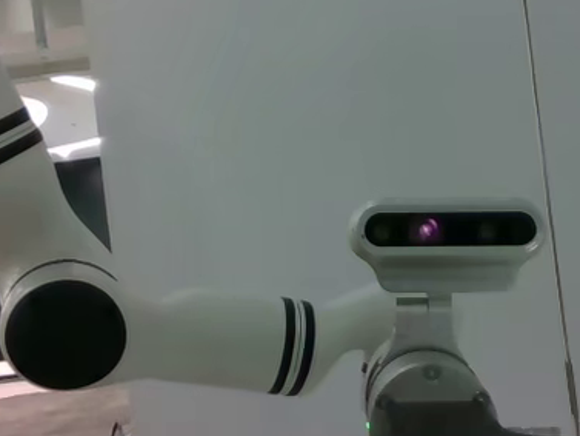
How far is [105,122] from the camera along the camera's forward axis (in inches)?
33.11

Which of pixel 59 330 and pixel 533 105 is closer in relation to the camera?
pixel 59 330

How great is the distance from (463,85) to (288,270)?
22.1 cm

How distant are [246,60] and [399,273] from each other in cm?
40.4

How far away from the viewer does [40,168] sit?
51.8 centimetres

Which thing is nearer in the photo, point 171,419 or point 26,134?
point 26,134

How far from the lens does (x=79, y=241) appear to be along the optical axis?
0.533 m

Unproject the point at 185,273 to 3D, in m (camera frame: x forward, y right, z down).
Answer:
(0.828, -0.091, 0.048)

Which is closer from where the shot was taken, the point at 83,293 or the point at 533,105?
the point at 83,293

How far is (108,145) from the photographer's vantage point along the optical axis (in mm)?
840

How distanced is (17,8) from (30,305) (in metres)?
4.329

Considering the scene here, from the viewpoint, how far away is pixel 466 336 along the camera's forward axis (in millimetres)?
797

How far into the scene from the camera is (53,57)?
168.09 inches

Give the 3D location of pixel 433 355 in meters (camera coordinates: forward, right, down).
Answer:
(0.476, 0.074, 0.071)

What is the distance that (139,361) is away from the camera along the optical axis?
1.744 feet

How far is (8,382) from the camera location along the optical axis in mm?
5703

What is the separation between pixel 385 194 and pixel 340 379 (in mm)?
164

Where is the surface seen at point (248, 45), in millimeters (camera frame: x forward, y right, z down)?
(824, -36, -152)

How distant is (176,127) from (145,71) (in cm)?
5.7

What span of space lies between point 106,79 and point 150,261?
166 mm

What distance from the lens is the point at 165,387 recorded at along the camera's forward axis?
833mm
